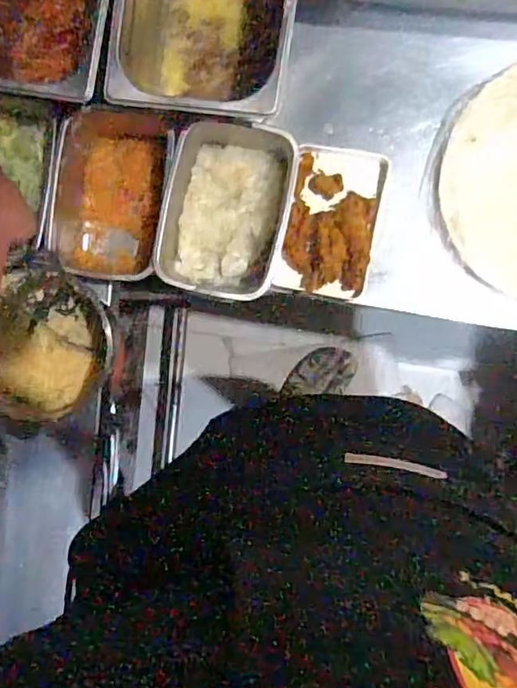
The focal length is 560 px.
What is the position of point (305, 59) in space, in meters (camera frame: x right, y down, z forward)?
(0.053, -0.334, 0.657)

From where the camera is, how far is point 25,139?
0.64m

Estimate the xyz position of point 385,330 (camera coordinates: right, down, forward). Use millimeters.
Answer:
(316, -37, 1469)

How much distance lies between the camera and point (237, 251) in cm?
64.1

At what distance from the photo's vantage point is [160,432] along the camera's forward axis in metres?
1.45

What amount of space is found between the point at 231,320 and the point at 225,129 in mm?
859

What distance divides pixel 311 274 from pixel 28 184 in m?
0.36

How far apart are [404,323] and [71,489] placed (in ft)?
3.19

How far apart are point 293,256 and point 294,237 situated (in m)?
0.02

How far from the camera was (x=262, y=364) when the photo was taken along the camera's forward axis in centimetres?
150.6

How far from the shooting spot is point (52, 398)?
0.64m

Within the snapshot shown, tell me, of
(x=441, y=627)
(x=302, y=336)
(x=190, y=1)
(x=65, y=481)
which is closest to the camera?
(x=441, y=627)

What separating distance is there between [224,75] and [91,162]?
0.19m

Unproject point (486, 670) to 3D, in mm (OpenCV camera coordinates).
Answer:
(87, 126, 231)

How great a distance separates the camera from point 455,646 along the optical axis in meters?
0.23

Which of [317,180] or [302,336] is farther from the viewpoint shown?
[302,336]

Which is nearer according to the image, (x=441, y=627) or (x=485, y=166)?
(x=441, y=627)

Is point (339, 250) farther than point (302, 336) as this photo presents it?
No

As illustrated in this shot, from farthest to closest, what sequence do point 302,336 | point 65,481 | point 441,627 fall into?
point 302,336
point 65,481
point 441,627

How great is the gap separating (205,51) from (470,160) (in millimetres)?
319

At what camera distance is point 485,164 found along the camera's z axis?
2.071ft

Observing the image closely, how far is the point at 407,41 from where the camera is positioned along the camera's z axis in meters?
0.67

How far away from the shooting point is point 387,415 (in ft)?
2.55
